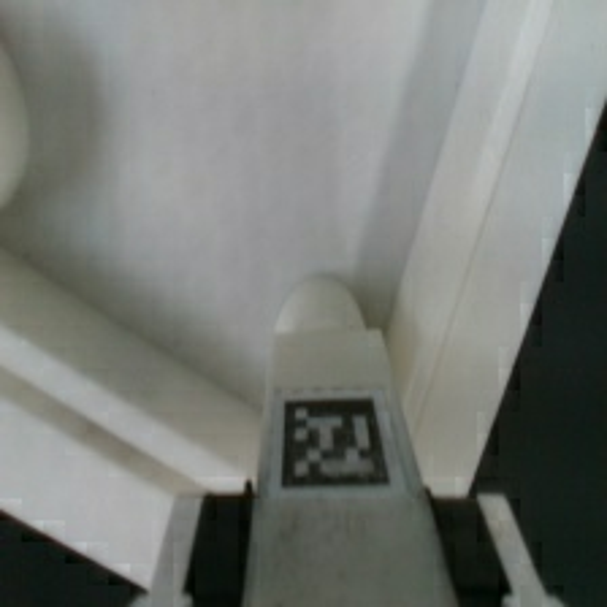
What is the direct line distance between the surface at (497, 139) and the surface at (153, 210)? 4.0 in.
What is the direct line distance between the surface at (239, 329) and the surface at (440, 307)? 2.6 in.
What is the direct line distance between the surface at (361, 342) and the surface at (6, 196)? 4.2 in.
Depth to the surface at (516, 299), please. 4.7 in.
